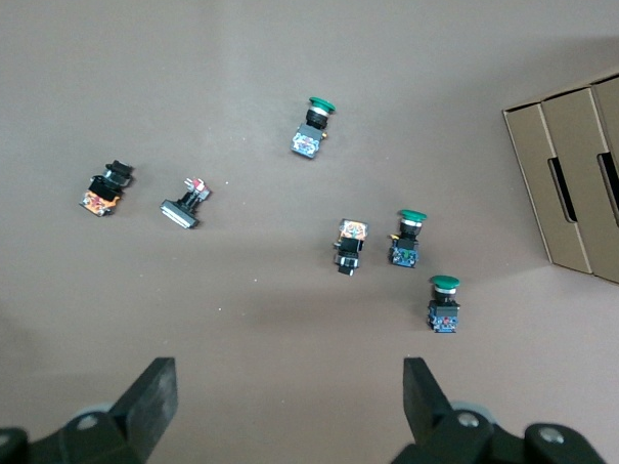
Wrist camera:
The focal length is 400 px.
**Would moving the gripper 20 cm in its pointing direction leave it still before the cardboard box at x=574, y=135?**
Yes.

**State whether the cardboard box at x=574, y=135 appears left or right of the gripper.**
Pretty sure it's right.

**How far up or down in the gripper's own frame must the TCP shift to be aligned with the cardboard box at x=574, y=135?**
Go 12.1 cm up.

